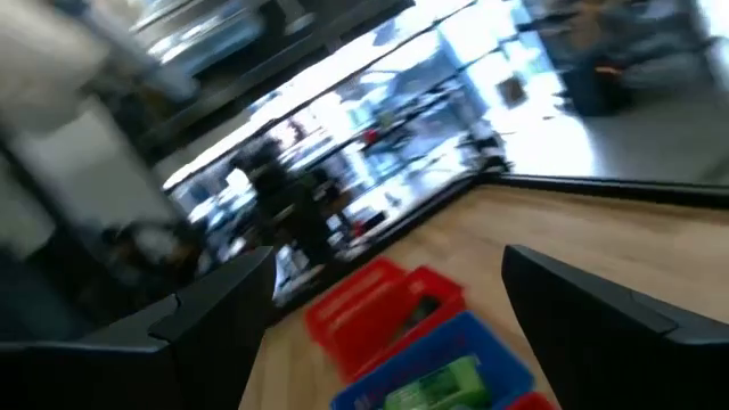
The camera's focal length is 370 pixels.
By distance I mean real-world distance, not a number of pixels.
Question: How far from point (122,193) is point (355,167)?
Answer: 205 cm

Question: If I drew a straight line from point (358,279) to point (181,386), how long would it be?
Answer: 53 cm

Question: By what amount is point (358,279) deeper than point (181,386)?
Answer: 52 cm

